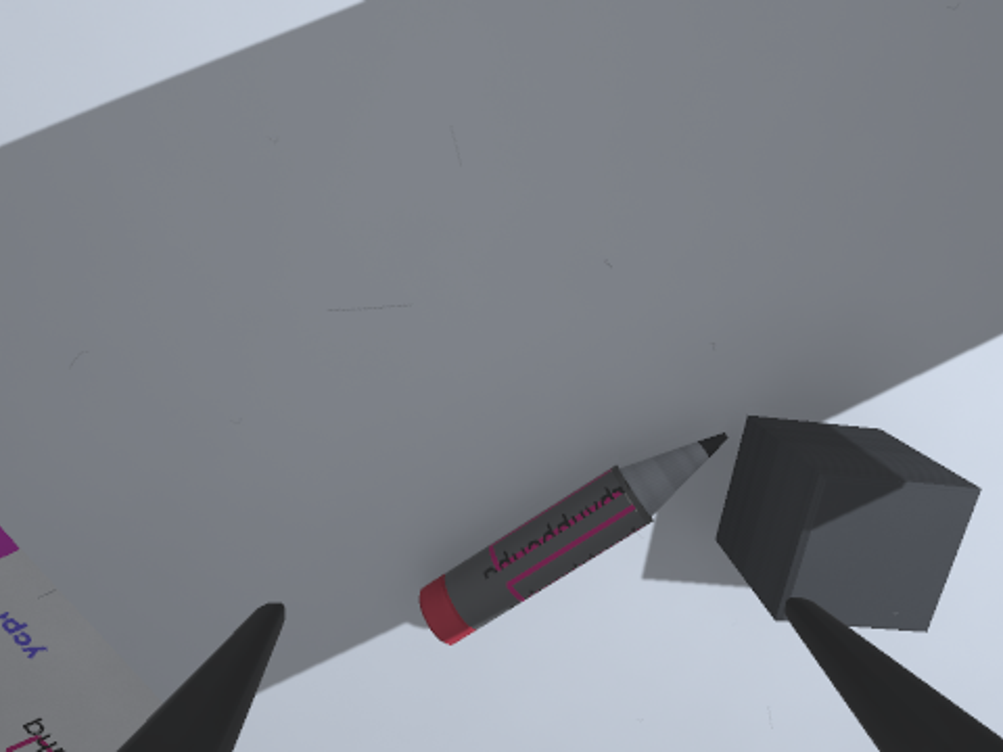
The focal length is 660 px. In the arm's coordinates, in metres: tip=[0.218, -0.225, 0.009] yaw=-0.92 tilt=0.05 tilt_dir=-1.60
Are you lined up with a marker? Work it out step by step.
Marker: pixel (556, 542)
Going straight down, the gripper lands at: (494, 414)
Error right in the picture ≈ 0.014 m
Error up in the picture ≈ -0.030 m
Picture right, in the arm's axes = (cos(yaw), sin(yaw)) = (cos(-0.92), sin(-0.92)) = (0.606, -0.796)
Picture up, in the arm's axes = (-sin(yaw), cos(yaw)) = (0.796, 0.606)
Move = error right × picture right + error up × picture up = 0.014 × (0.606, -0.796) + (-0.030) × (0.796, 0.606) = (-0.015, -0.029) m
Goal = tip + move = (0.218, -0.225) + (-0.015, -0.029) = (0.203, -0.254) m
Length of the move = √((-0.015)² + (-0.029)²) = 0.033 m
Lined up (within 0.02 m)? 0.033 ≥ 0.02, so no
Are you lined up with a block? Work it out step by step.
Block: pixel (843, 521)
Going straight down, the gripper lands at: (494, 414)
Error right in the picture ≈ 0.075 m
Error up in the picture ≈ -0.013 m
Picture right, in the arm's axes = (cos(yaw), sin(yaw)) = (cos(-0.92), sin(-0.92)) = (0.606, -0.796)
Picture up, in the arm's axes = (-sin(yaw), cos(yaw)) = (0.796, 0.606)
Move = error right × picture right + error up × picture up = 0.075 × (0.606, -0.796) + (-0.013) × (0.796, 0.606) = (0.035, -0.068) m
Goal = tip + move = (0.218, -0.225) + (0.035, -0.068) = (0.253, -0.293) m
Length of the move = √(0.035² + (-0.068)²) = 0.076 m
Lined up (within 0.02 m)? 0.076 ≥ 0.02, so no
